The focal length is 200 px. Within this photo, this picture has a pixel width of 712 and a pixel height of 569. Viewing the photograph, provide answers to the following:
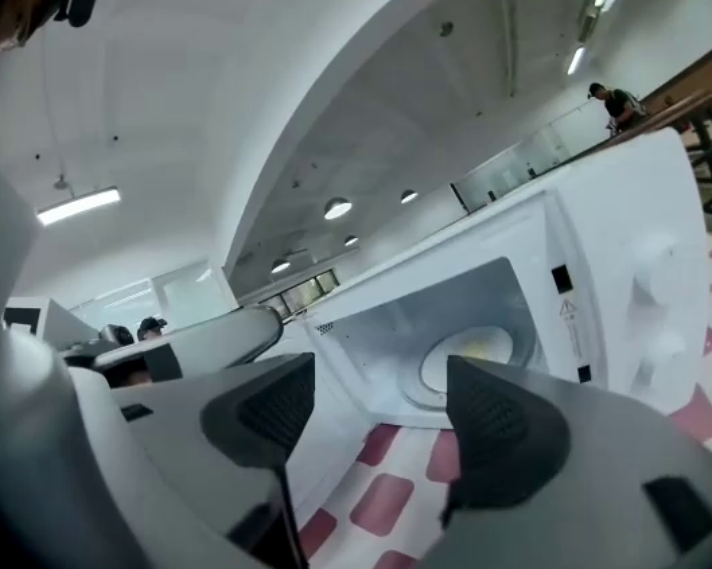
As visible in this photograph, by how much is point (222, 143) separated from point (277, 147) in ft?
3.74

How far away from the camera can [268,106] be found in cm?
118.7

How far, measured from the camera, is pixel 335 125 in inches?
112.01

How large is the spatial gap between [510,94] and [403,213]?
444.9 centimetres

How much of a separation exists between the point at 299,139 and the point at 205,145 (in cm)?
183.5

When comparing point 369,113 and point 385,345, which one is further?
point 369,113

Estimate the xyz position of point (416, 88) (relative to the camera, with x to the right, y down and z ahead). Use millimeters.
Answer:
(942, -3329, 2424)

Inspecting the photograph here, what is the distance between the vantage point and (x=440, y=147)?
166.67 inches

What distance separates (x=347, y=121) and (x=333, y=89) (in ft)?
7.96

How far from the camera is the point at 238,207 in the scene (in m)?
1.99

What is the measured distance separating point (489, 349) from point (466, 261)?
8.72 inches

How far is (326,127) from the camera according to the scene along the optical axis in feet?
9.17

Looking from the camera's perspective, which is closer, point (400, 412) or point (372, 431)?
point (400, 412)

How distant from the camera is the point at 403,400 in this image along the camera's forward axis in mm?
301

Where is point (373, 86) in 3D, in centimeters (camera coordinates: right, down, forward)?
(17.5, -296.8, 223.6)

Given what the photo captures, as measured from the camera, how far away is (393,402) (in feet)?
1.03

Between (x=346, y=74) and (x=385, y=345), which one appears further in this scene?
(x=346, y=74)

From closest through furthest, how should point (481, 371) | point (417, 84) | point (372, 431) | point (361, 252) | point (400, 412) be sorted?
point (481, 371), point (400, 412), point (372, 431), point (417, 84), point (361, 252)

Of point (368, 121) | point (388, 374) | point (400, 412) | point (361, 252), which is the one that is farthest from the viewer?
point (361, 252)

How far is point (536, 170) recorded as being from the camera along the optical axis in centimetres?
336.6

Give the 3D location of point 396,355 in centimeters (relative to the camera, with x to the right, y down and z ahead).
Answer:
(8.5, 15.8, 43.2)

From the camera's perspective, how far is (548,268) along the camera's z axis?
4.35 inches

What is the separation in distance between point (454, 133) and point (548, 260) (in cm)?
578.1
